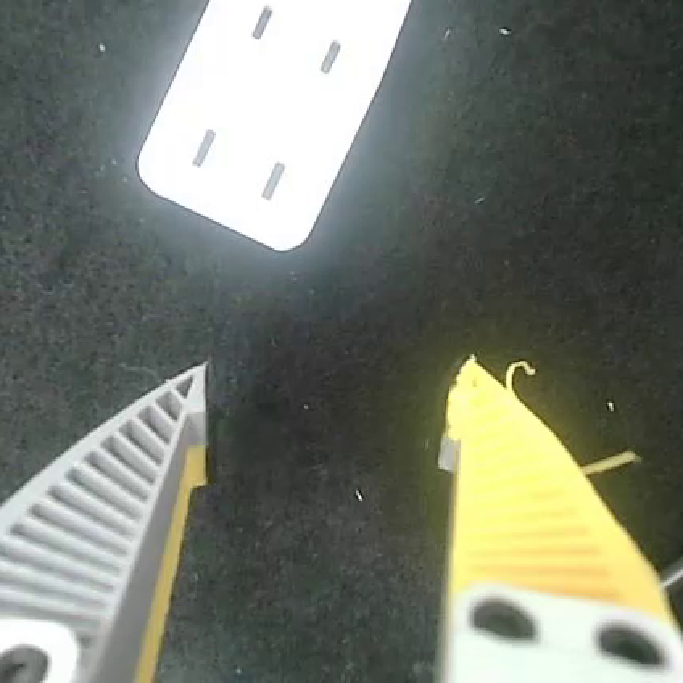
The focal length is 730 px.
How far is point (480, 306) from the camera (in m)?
0.138
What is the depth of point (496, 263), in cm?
13.8
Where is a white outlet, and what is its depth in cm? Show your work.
Position in the image: (276, 89)
Edges: (198, 23), (369, 103)
Apparent span = sqrt((369 - 198)**2 + (103 - 23)**2) = 189 px
Physical span ~ 2.8 cm
Depth = focal length * physical span / apparent span = 730 * 2.8 / 189 = 10.8 cm
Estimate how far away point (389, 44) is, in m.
0.113
